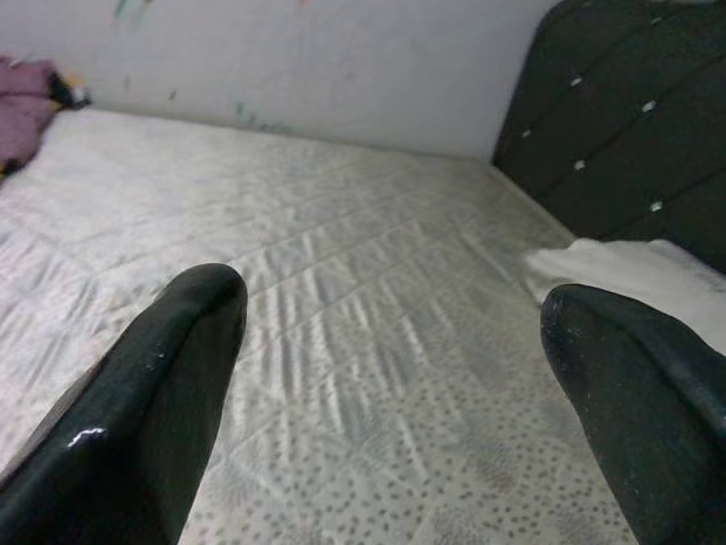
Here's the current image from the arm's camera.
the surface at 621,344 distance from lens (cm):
7.7
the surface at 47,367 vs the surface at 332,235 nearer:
surface at 47,367
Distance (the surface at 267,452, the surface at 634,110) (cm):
106.6
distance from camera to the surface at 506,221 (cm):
122.8
